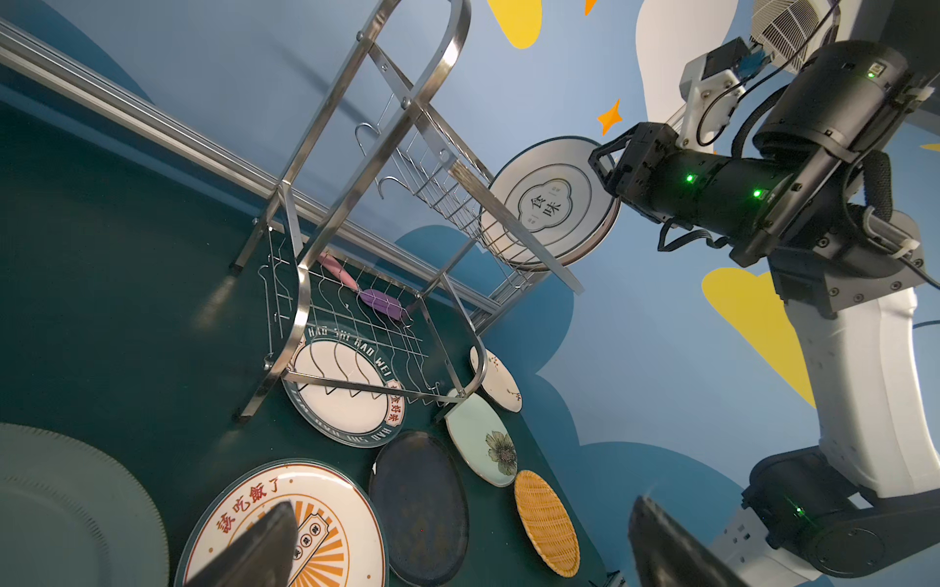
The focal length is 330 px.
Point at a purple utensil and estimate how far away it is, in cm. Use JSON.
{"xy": [373, 298], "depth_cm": 65.0}
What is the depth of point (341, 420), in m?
0.435
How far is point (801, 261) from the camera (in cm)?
25.4
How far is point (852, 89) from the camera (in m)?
0.214
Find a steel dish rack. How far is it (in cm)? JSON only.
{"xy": [445, 155], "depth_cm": 24.6}
